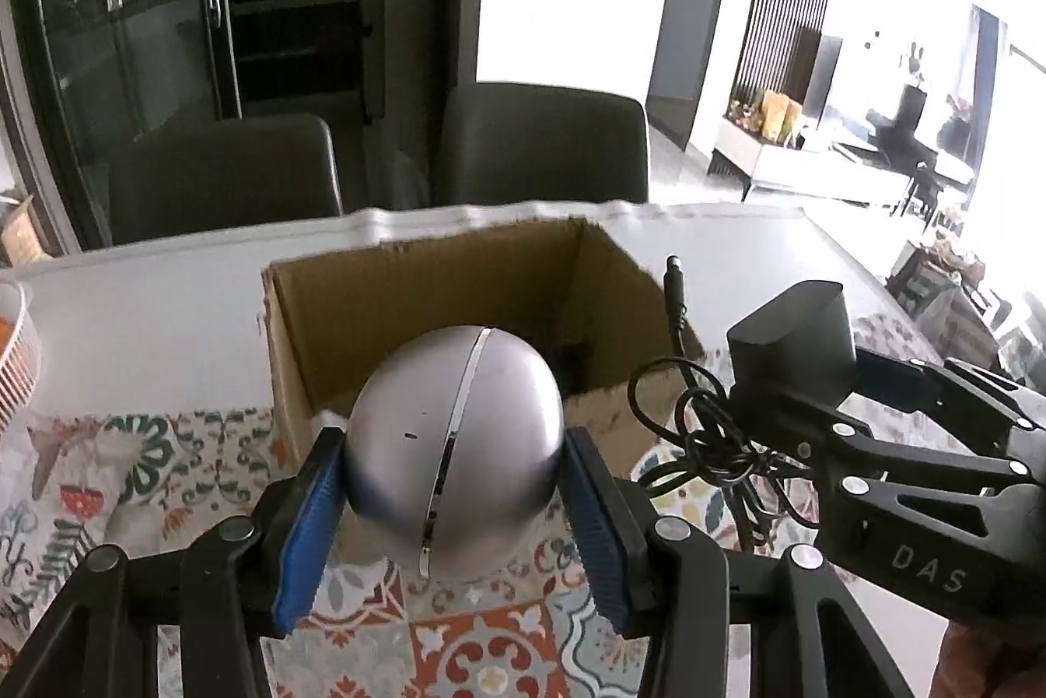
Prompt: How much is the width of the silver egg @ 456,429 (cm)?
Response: 4.9 cm.

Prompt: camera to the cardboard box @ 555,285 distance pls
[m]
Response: 0.377 m.

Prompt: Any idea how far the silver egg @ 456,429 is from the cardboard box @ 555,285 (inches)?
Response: 11.5 in.

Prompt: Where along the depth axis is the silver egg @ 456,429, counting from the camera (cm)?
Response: 10.0 cm.

